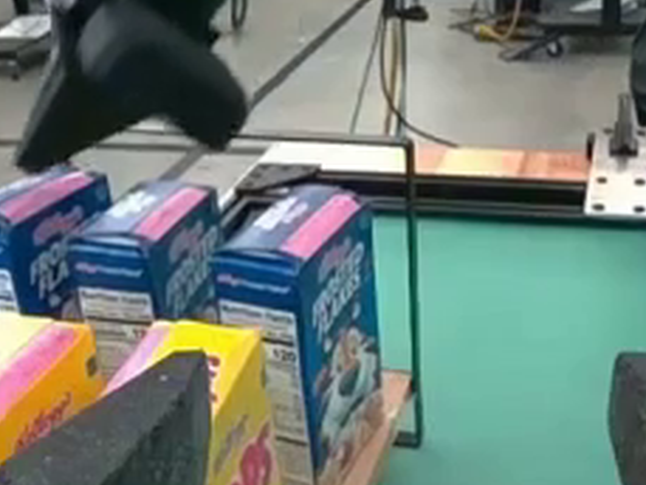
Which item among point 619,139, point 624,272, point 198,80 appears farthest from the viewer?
point 619,139

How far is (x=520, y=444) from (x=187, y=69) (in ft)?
0.960

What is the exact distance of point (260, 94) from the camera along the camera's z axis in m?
3.844

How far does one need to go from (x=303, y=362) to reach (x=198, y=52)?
0.130 metres

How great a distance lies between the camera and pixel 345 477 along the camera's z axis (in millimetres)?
421

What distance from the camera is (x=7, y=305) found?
42.9cm

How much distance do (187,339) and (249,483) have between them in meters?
0.052

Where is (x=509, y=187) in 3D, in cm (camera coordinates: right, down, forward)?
(15.7, -4.7, 77.1)

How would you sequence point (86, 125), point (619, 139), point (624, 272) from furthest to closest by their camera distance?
point (619, 139)
point (624, 272)
point (86, 125)

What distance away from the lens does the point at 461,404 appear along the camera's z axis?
536 mm

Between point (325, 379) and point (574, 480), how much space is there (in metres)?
0.165

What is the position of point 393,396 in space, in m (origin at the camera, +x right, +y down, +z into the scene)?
(0.037, 0.080, 0.476)

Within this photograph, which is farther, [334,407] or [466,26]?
[466,26]

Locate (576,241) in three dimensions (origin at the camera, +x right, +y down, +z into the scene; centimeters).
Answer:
(19.4, -0.1, 69.7)

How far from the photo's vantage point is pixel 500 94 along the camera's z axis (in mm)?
3656

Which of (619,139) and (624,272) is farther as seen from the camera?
(619,139)

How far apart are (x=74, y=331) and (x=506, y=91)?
3521mm

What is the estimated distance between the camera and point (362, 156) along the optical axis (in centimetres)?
88.4

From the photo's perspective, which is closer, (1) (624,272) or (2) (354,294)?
(2) (354,294)

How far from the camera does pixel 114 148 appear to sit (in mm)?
3479

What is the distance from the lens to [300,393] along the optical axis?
379 mm

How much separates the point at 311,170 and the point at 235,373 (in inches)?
21.69

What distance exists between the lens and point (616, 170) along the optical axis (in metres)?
0.767
